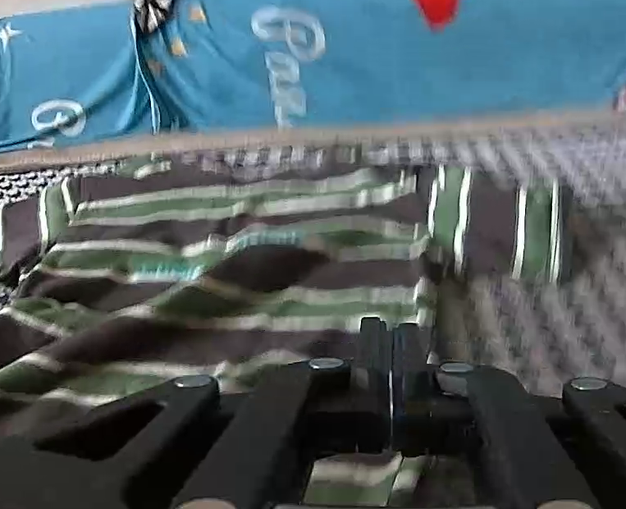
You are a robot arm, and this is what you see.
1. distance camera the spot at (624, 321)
It's 37.0 cm away.
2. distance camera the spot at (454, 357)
It's 36.8 cm away.
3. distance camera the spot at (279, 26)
It's 65.6 cm away.
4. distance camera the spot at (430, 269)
It's 43.3 cm away.
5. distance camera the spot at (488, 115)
It's 66.9 cm away.
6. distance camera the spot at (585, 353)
It's 35.1 cm away.
